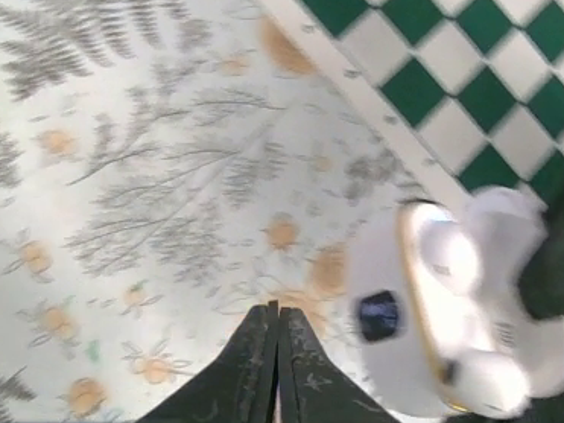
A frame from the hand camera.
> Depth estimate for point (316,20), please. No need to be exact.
40 cm
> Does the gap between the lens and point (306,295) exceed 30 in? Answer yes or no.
No
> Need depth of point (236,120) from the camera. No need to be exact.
38 cm
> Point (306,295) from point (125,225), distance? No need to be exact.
11 cm
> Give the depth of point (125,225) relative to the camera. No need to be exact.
36 cm
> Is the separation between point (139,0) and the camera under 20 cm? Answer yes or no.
No
